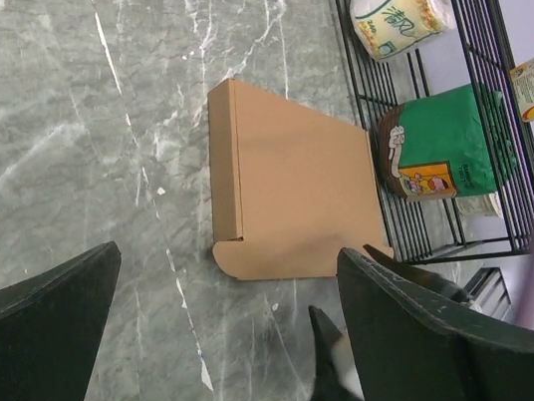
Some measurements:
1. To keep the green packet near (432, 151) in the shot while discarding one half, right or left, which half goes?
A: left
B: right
A: left
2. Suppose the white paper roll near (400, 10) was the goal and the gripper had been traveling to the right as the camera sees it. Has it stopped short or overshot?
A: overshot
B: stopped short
B: stopped short
